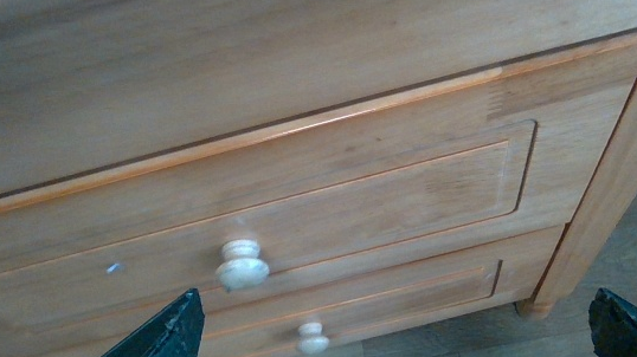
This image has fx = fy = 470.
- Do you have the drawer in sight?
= yes
